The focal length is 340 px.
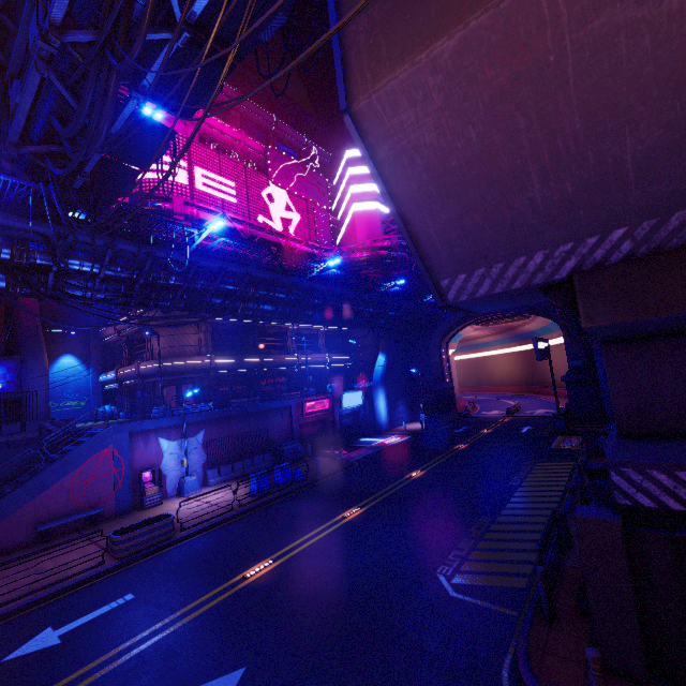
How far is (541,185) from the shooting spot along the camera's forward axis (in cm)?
625

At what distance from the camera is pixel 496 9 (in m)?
4.94

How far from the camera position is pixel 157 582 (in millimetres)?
11320

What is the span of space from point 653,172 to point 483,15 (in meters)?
3.62

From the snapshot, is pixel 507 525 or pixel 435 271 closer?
pixel 435 271

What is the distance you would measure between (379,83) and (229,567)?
14.3 meters

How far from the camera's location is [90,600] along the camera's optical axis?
1067cm

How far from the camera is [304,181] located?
1612 inches

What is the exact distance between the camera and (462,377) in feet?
256

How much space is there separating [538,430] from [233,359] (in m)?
27.0

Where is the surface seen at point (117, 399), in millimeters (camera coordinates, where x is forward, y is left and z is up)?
(34594, 22756, -5676)

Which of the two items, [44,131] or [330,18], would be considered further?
[44,131]

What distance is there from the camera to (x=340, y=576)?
10.5 m

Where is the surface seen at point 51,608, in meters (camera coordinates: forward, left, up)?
(10.49, 8.90, -8.12)

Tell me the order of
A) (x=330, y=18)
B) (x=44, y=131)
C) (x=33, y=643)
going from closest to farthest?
(x=330, y=18), (x=33, y=643), (x=44, y=131)

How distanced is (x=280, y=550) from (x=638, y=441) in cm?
1153

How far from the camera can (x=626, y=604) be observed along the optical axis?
20.0ft

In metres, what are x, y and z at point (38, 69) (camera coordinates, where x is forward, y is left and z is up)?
(8.07, 7.18, 6.44)

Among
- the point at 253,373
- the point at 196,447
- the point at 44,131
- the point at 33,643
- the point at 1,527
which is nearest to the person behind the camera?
the point at 33,643

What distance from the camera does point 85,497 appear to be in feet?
55.9

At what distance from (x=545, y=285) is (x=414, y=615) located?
859 centimetres

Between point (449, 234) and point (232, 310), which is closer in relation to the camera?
point (449, 234)

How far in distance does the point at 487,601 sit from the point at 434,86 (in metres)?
11.5
